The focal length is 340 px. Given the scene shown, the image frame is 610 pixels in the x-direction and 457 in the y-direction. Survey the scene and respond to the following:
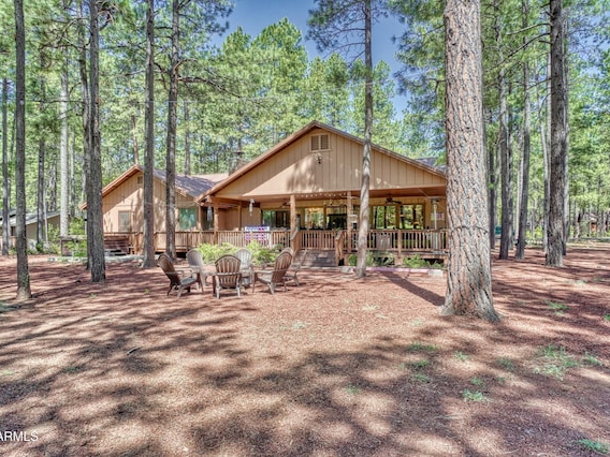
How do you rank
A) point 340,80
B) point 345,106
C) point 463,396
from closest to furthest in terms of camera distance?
point 463,396 < point 340,80 < point 345,106

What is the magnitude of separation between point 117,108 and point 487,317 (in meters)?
21.0

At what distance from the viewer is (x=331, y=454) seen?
2227 millimetres

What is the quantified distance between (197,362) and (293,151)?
38.7 feet

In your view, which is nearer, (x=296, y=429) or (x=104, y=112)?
(x=296, y=429)

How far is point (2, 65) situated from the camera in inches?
578

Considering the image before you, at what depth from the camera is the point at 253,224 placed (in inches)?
757

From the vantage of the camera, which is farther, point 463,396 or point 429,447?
point 463,396

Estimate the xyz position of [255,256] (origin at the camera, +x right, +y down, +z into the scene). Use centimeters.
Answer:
(-192, 109, 1321)

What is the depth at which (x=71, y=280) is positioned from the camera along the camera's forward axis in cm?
986

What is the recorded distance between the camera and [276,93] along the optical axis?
24.3 meters

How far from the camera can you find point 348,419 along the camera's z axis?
262 centimetres

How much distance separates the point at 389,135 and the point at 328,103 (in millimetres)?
6826

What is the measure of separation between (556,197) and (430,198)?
490 centimetres

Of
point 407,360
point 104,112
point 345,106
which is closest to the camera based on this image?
point 407,360

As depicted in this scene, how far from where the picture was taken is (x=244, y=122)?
25.2 metres

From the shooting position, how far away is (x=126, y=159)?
37.6m

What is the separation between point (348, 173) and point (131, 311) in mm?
9618

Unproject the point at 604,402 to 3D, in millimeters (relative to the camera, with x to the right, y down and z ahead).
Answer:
(2497, 1454, 2843)

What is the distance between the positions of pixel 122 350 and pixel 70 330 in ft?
4.65

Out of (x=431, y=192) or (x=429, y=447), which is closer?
(x=429, y=447)

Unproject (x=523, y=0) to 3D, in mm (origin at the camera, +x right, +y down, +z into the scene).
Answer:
(8505, -8878, 13252)

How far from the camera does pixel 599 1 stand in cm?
1428
